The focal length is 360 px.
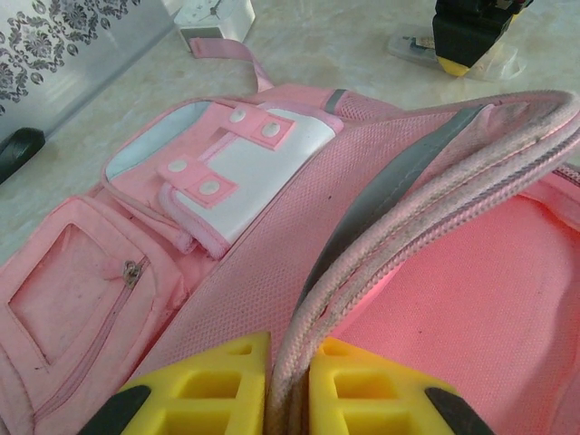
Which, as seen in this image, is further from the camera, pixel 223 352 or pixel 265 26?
pixel 265 26

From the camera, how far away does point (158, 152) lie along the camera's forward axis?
26.4 cm

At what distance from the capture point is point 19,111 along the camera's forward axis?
44.4cm

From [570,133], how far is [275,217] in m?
0.130

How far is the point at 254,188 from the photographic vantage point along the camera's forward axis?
210 mm

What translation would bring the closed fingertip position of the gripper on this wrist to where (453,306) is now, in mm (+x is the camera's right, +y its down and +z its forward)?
(69, 1, 53)

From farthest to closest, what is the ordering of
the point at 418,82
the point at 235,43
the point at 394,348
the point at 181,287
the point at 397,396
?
the point at 235,43 > the point at 418,82 > the point at 181,287 > the point at 394,348 > the point at 397,396

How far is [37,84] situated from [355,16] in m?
0.418

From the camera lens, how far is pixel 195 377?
72mm

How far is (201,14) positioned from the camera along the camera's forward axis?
45.6cm

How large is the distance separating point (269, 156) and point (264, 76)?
23.8cm

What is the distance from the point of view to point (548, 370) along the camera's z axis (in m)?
0.132

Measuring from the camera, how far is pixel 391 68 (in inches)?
15.84

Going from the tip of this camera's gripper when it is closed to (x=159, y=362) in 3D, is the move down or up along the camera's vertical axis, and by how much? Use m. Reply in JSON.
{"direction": "down", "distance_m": 0.031}

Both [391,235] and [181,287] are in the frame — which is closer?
[391,235]

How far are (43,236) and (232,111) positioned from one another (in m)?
0.162

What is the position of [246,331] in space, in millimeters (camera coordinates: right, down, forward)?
(-15, 46, 148)

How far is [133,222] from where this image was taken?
231 millimetres

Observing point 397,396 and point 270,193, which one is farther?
point 270,193

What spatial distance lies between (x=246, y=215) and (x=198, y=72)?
0.337m

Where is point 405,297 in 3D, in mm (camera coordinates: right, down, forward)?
(51, 32, 149)

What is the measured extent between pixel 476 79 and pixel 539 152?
36.0 cm

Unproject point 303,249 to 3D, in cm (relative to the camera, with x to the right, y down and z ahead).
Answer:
(0.9, 1.3, 16.4)

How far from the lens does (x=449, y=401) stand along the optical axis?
6.0cm

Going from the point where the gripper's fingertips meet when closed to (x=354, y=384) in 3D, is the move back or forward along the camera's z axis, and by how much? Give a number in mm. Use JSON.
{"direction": "back", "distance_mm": 21}

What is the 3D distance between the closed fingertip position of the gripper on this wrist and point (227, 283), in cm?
7.9

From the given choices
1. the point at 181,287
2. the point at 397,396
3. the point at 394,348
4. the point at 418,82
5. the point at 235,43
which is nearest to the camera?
the point at 397,396
